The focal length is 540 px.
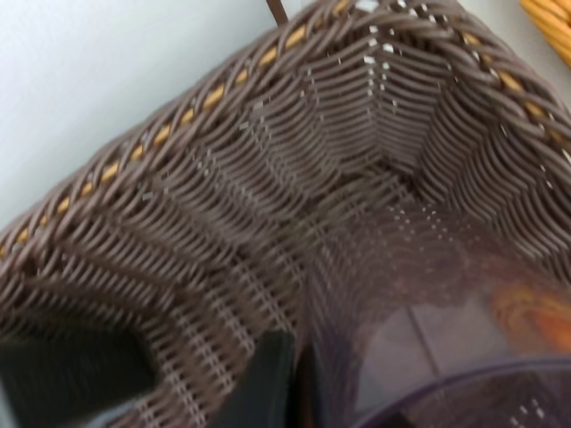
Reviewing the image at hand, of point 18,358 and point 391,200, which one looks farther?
point 391,200

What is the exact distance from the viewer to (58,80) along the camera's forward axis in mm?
258

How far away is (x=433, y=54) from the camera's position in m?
0.19

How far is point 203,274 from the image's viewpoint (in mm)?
267

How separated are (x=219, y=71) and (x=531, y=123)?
105mm

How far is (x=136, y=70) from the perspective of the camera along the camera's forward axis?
270 millimetres

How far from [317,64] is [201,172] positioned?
60mm

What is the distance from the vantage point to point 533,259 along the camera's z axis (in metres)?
0.21

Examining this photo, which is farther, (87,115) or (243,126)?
(87,115)

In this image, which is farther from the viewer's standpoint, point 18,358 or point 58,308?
point 58,308

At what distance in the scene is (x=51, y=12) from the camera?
246 mm

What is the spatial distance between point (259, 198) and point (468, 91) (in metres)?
0.10

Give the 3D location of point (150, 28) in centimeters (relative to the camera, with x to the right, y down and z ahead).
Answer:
(-6.4, -8.8, 26.2)

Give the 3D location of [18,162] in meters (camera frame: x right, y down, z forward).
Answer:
(-0.132, -0.024, 0.271)

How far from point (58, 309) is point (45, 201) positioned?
0.06 m

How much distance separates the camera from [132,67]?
0.882 ft

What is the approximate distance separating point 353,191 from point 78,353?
0.459 feet

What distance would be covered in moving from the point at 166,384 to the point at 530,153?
197mm

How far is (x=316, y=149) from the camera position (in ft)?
0.77

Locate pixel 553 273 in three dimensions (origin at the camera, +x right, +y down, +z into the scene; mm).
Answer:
(98, 23, 201)

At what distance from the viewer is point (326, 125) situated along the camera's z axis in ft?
0.74
